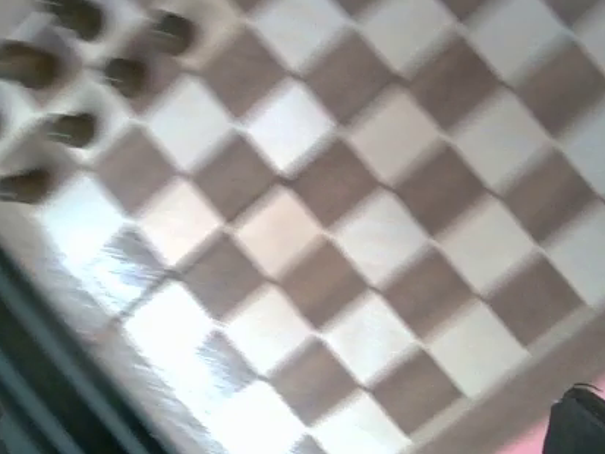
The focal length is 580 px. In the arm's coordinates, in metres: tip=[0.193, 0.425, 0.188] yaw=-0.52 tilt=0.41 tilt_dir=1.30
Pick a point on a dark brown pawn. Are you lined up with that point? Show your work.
Dark brown pawn: at (72, 9)
Going straight down, the gripper lands at: (315, 272)
Gap right in the picture ≈ -0.087 m
Gap up in the picture ≈ 0.100 m
Picture right, in the arm's axes = (cos(yaw), sin(yaw)) = (cos(-0.52), sin(-0.52)) = (0.868, -0.497)
Picture up, in the arm's axes = (-sin(yaw), cos(yaw)) = (0.497, 0.868)
Move = gap right * picture right + gap up * picture up = -0.087 * (0.868, -0.497) + 0.100 * (0.497, 0.868) = (-0.026, 0.130) m
Target = tip + move = (0.193, 0.425) + (-0.026, 0.130) = (0.167, 0.555) m
Length of the move = sqrt((-0.026)^2 + 0.130^2) = 0.133 m
Lined up (within 0.02 m)? 0.133 >= 0.02, so no
